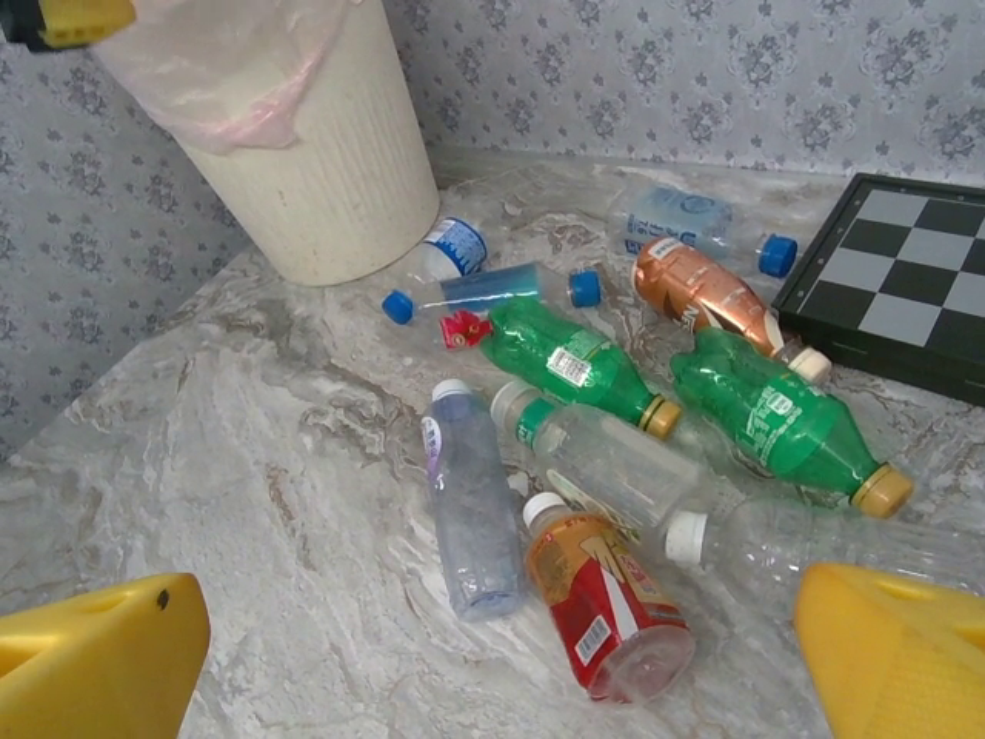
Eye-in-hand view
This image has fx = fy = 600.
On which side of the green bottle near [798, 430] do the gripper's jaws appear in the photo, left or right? left
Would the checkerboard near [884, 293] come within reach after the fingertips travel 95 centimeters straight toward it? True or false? true
